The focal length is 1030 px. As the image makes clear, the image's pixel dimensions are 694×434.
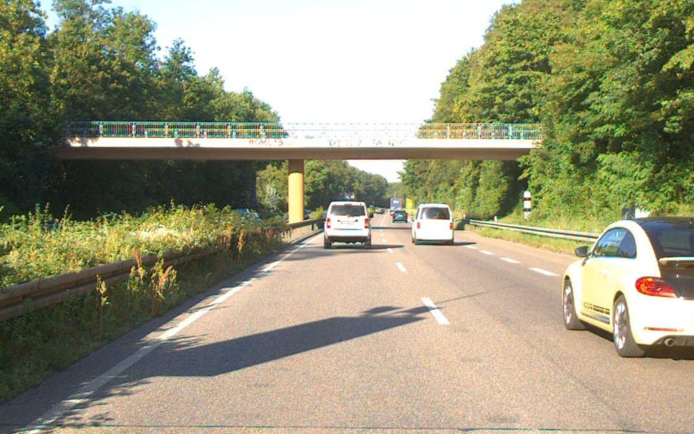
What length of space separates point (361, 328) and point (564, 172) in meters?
44.5

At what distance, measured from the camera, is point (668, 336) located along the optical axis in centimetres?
986

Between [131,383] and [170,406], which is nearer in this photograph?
[170,406]

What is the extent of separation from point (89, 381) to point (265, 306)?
6956 mm

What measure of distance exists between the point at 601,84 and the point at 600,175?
31.2 ft

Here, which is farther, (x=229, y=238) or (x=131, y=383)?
(x=229, y=238)

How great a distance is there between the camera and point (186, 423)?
739 centimetres

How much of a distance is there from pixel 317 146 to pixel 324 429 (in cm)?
6390

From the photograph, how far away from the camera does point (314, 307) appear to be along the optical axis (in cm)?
1606

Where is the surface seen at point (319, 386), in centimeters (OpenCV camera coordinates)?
(-24, 139, 890)

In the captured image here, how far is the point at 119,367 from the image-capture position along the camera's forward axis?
32.6 feet

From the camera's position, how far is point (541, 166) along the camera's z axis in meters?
65.1

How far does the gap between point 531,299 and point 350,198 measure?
70.9 feet

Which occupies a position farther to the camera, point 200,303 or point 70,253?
point 200,303

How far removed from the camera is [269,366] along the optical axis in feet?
32.9

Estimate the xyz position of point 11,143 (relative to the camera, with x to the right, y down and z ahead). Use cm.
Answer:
(-1834, -380, 5669)

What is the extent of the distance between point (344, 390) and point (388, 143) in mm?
61441

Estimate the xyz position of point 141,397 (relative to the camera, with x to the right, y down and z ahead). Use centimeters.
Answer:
(-166, 139, 838)

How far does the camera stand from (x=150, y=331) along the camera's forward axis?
1273 cm

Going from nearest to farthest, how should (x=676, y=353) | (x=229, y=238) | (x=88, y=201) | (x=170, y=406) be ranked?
(x=170, y=406) < (x=676, y=353) < (x=229, y=238) < (x=88, y=201)

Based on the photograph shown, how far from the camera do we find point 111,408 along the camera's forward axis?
791cm

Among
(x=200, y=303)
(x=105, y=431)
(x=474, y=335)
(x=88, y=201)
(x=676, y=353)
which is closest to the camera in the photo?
(x=105, y=431)

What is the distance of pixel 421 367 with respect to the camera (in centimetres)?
996
